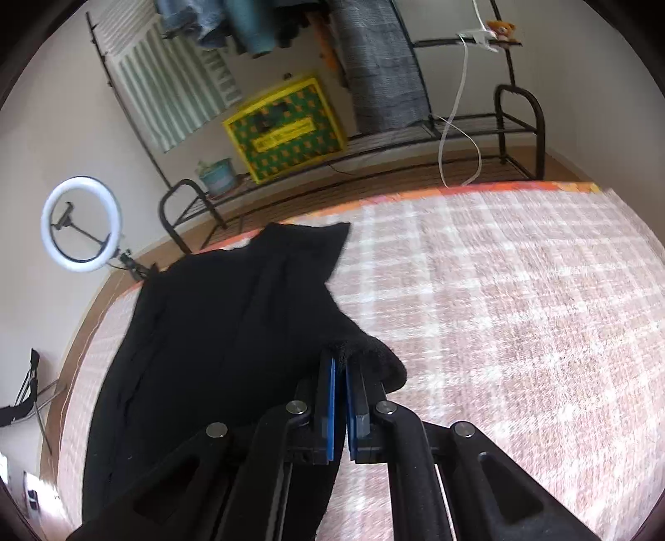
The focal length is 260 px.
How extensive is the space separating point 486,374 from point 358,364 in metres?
0.105

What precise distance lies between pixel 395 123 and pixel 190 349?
630 mm

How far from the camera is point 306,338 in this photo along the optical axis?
197 mm

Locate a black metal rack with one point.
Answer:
(457, 133)

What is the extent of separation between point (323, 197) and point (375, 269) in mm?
896

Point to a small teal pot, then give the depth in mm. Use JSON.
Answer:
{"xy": [216, 177], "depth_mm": 866}

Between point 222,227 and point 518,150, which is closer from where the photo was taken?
point 518,150

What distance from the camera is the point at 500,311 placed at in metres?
0.170

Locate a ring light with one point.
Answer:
(82, 225)

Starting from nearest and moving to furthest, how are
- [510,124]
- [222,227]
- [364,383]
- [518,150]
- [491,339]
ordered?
[364,383]
[491,339]
[510,124]
[518,150]
[222,227]

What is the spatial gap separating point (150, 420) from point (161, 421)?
20mm

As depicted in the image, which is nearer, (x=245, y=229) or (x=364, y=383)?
(x=364, y=383)

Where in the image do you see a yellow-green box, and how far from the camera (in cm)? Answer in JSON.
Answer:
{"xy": [287, 129], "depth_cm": 67.4}

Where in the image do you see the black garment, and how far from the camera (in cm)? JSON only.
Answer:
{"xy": [216, 333], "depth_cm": 23.8}

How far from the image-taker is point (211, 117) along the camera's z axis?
69.3 cm

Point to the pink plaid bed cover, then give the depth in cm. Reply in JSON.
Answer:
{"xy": [520, 312], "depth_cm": 16.3}

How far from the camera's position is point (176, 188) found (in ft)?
3.165

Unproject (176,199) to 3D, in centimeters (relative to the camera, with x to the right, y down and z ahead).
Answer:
(-91.8, -51.0, 122.6)

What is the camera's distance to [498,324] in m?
0.163

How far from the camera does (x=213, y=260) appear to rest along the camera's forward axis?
33.7cm

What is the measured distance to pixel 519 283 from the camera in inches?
7.01

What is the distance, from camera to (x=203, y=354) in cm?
22.6

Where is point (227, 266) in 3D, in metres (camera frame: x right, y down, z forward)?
(-0.139, -0.027, 0.314)
